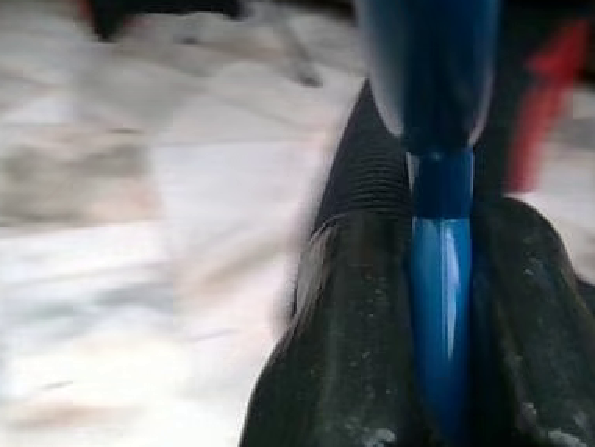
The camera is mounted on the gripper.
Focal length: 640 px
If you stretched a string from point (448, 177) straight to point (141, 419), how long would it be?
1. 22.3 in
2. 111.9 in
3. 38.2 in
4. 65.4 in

3

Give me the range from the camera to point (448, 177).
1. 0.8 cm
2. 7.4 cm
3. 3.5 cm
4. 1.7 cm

2

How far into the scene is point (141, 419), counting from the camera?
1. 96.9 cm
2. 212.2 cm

1

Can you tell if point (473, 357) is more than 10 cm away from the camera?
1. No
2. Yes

1

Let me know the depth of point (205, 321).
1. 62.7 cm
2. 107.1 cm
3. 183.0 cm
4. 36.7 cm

2

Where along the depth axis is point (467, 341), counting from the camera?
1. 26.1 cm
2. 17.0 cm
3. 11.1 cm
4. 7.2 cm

4

